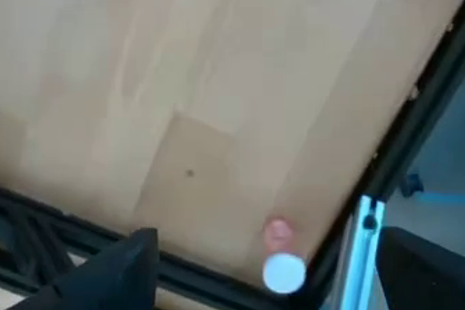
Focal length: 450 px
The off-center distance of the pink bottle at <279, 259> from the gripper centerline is 2.7 cm right.
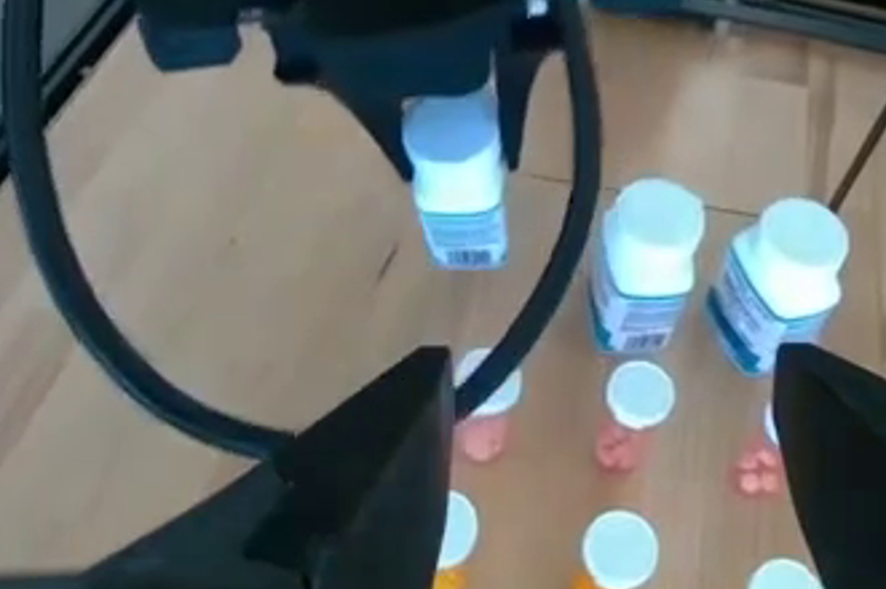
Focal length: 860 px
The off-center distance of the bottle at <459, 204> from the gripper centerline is 4.9 cm left.
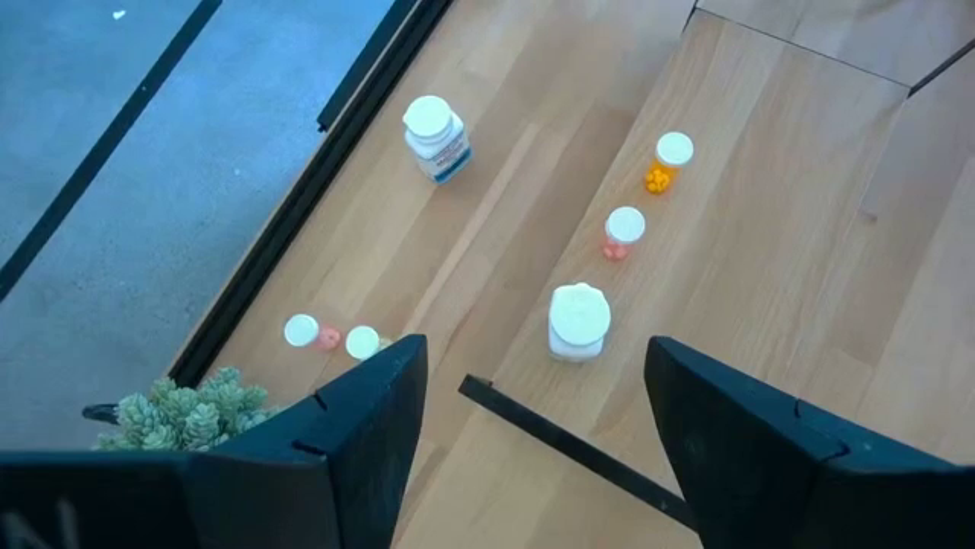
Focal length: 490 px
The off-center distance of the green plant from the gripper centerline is 23.2 cm left.
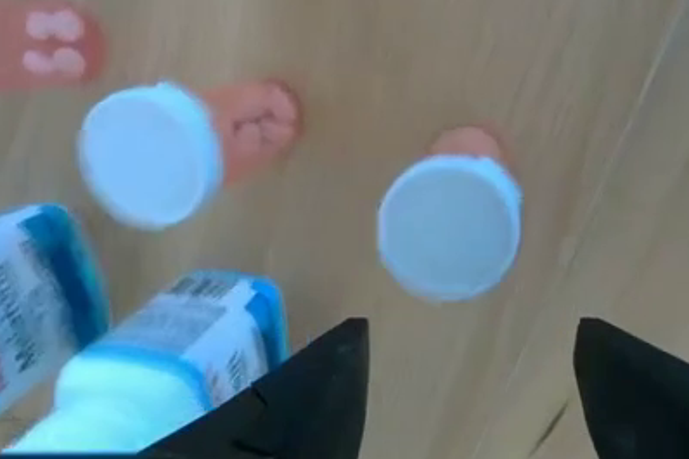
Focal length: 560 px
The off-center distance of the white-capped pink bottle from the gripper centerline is 0.4 cm left.
